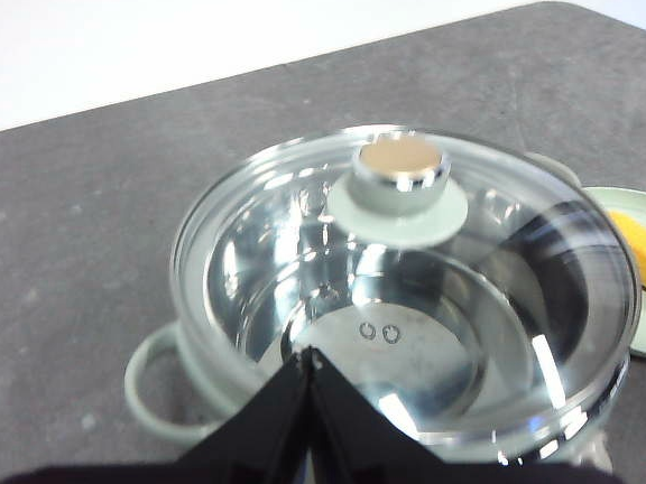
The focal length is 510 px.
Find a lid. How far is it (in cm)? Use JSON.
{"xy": [460, 279], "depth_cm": 37.7}
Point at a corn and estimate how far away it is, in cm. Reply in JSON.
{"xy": [642, 240], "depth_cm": 42.8}
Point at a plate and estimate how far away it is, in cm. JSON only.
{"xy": [639, 205], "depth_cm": 49.2}
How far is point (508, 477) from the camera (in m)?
0.055
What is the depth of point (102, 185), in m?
0.581
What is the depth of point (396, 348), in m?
0.383
